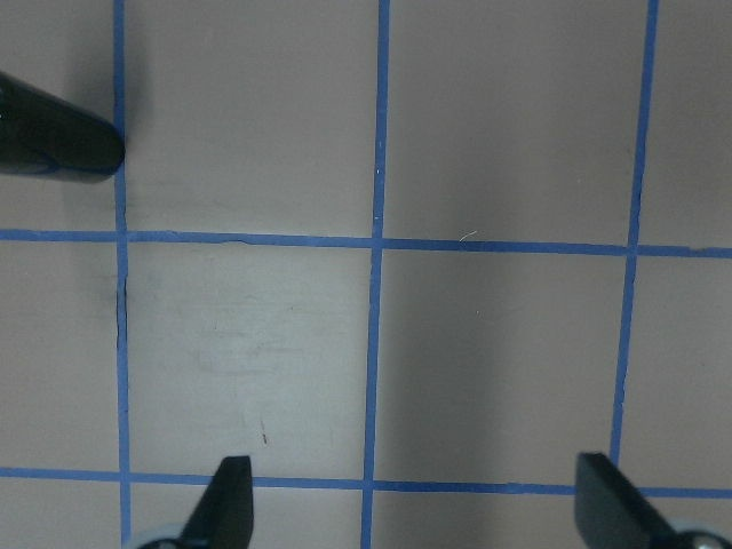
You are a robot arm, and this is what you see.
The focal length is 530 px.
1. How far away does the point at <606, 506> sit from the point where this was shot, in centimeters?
12
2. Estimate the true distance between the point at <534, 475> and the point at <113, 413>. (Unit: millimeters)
416
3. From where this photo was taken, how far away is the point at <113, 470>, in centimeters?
52
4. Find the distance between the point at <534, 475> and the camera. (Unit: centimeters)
52
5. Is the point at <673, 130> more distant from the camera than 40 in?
Nope.
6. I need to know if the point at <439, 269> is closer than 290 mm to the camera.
Nope.
